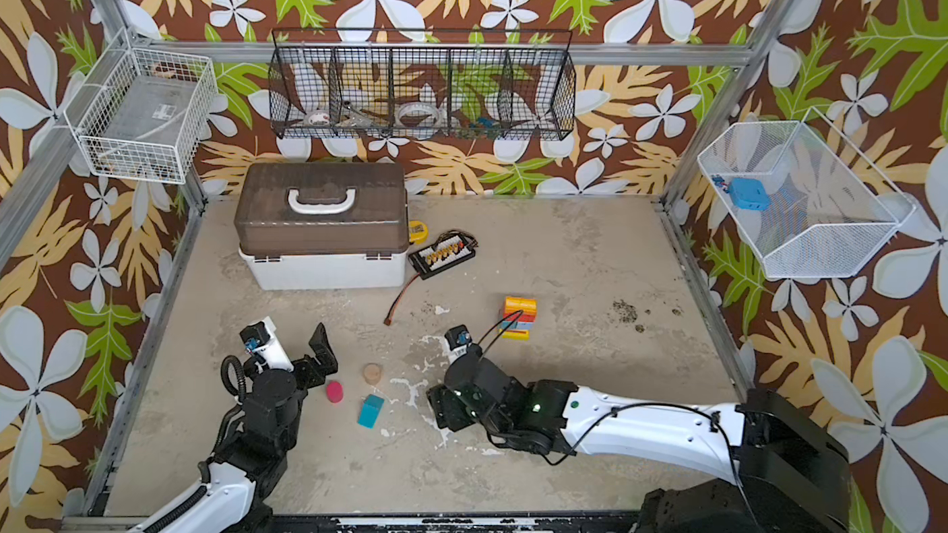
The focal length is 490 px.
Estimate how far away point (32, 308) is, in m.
0.71
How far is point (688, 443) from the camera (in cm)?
47.4
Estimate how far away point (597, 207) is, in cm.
122.1
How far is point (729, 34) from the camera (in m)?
0.94
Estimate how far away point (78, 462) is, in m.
0.82
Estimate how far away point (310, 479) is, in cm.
82.3
